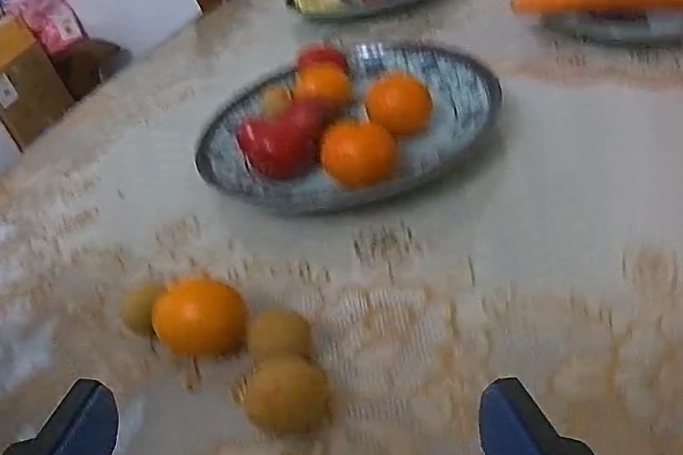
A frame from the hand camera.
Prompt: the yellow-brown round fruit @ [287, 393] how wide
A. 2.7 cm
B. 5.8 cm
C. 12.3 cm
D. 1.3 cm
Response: A

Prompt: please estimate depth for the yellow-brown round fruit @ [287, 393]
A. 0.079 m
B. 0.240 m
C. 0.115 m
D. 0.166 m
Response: D

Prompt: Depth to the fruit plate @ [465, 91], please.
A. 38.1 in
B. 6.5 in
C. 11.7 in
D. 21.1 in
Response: C

